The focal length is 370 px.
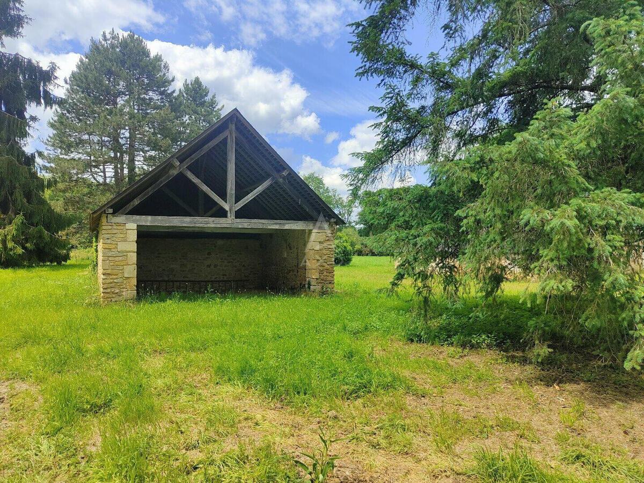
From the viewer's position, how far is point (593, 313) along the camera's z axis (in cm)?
389

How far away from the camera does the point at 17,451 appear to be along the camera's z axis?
116 inches

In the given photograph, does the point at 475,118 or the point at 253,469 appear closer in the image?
the point at 253,469

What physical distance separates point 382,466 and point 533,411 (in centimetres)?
202

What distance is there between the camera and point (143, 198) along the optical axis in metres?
9.09

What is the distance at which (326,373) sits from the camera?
444 centimetres

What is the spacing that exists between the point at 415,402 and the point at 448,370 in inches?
46.9

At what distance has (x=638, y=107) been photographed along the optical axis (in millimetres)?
3693

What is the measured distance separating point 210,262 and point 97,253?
3.72 meters

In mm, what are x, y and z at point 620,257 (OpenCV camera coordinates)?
(3009, 165, 3703)

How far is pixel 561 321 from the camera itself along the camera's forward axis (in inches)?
187

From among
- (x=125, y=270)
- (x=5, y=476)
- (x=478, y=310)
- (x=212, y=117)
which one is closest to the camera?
(x=5, y=476)

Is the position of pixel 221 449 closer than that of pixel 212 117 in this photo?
Yes

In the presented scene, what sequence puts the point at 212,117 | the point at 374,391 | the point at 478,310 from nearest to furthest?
1. the point at 374,391
2. the point at 478,310
3. the point at 212,117

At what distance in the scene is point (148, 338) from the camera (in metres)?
6.01

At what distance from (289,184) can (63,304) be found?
6360 mm

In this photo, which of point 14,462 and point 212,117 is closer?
point 14,462

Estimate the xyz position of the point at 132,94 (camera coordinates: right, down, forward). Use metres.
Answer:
(-13.56, -10.53, 26.27)

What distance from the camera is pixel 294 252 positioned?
39.5ft

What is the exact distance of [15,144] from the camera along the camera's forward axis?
60.3 feet

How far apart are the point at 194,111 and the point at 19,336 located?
86.5 ft

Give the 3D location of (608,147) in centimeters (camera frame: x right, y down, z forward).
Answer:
(329, -108, 423)

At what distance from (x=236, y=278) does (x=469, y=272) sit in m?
10.8
